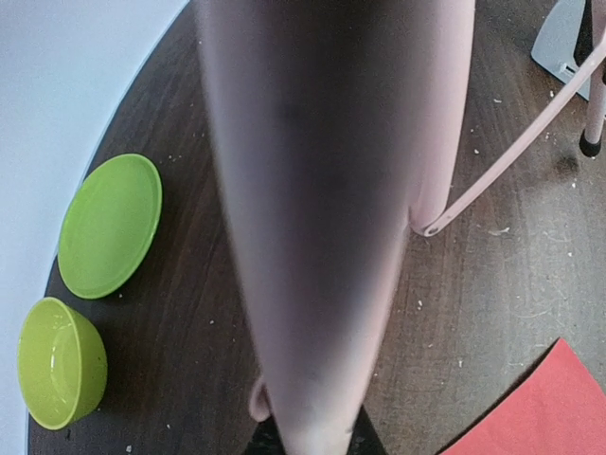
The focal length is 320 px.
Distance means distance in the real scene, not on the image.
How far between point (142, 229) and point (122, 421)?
17.4cm

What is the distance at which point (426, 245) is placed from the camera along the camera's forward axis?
21.1 centimetres

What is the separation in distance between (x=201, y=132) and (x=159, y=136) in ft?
0.187

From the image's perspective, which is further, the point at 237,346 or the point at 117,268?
the point at 117,268

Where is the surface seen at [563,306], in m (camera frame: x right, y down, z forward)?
(0.177, 0.049, 0.172)

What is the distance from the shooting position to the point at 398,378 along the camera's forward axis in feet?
0.608

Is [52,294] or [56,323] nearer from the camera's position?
[56,323]

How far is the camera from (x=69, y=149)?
0.321 metres

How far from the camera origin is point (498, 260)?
195 millimetres

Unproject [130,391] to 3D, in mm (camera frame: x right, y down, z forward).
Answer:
(-154, 130, 219)

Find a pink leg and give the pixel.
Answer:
(322, 190)

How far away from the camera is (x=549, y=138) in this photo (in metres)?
0.214

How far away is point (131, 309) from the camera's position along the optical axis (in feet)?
0.804

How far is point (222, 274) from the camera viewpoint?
0.237m

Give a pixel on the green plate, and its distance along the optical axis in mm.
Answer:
[109,226], 276 mm

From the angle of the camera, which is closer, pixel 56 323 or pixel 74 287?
pixel 56 323

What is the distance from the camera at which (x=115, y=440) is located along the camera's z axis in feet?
0.676

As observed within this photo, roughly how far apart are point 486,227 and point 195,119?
28.9 cm

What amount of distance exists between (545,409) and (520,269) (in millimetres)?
100
